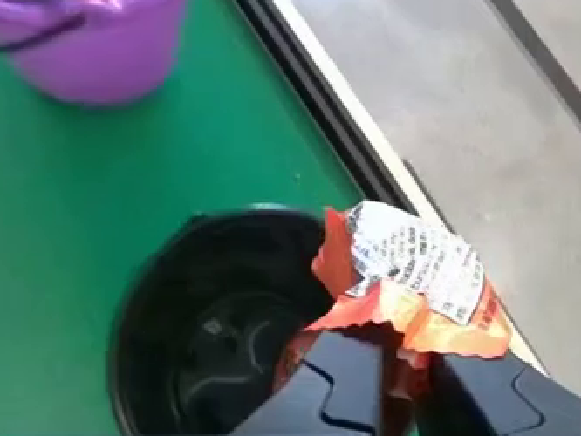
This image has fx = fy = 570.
Need depth of the surface at column 370, row 386 from the camera. Report lengths in m. A rough figure will do. Number only. Answer: 0.07
What's the distance from my viewpoint to the surface at column 154, row 103? Report lengths in m. A rough figure will do. Number only. Answer: 0.44
Please compute the straight-line distance between the surface at column 61, row 327 and the surface at column 100, row 114. Report lengths in m. A rough figure will do. Number only. Answer: 0.15
